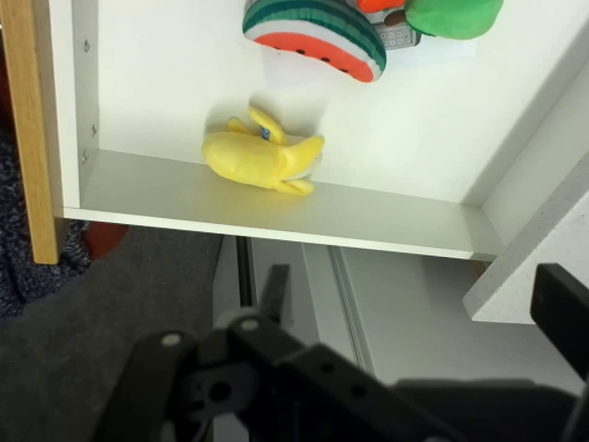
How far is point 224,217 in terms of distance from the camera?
44.4 centimetres

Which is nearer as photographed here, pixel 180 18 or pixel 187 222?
pixel 180 18

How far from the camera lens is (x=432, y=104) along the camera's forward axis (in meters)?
0.467

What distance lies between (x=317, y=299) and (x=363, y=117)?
0.716ft

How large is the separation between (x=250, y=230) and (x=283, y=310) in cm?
31.6

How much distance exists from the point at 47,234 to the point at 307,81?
0.892 feet

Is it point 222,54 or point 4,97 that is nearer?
point 222,54

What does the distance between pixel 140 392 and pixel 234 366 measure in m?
0.026

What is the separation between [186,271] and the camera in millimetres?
1395

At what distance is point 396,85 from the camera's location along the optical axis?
449 millimetres

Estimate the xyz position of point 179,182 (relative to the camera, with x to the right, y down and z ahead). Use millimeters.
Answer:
(-116, -39, 463)

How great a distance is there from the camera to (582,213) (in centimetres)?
38.0

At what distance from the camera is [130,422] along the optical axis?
0.281ft

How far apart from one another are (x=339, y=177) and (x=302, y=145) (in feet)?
0.289

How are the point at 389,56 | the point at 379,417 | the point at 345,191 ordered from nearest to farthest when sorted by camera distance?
the point at 379,417 < the point at 389,56 < the point at 345,191

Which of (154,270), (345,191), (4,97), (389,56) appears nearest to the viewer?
(389,56)

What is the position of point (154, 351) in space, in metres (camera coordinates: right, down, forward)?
(-0.032, 0.030, 0.105)

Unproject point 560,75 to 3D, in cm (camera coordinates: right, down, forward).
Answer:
(27.9, -15.2, 45.6)

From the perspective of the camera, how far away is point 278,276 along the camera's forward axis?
146 mm

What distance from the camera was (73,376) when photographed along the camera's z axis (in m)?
1.656

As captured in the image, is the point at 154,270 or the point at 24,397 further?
the point at 24,397

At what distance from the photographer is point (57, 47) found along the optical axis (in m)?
0.323

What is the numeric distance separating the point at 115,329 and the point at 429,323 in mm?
1260
